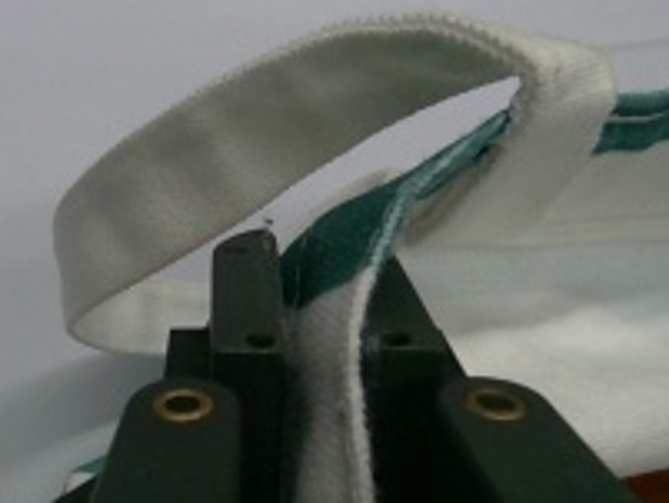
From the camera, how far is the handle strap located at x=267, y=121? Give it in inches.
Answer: It's roughly 3.7in from the lens.
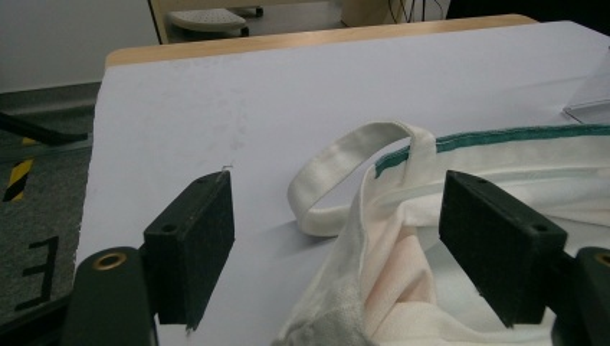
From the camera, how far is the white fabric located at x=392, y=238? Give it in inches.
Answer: It's roughly 6.5in from the lens.
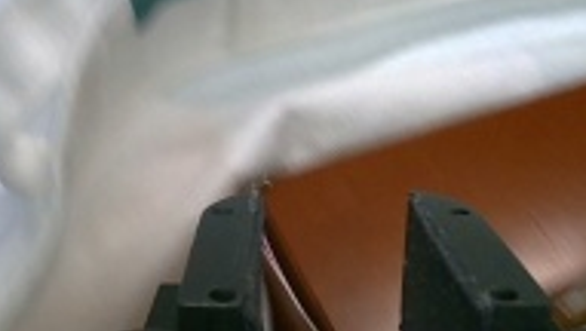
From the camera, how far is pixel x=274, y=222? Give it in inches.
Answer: It's roughly 5.1in from the lens.
